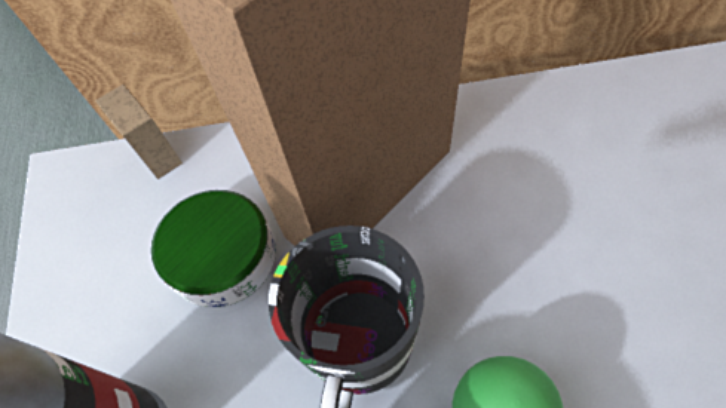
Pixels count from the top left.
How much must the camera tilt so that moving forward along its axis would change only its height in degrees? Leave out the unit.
30
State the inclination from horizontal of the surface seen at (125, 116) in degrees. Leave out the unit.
0
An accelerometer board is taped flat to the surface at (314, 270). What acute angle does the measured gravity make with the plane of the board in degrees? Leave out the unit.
3
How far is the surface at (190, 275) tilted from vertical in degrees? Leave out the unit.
90
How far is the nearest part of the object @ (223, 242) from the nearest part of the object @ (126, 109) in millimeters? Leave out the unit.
53
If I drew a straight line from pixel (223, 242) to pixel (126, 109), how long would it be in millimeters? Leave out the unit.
130
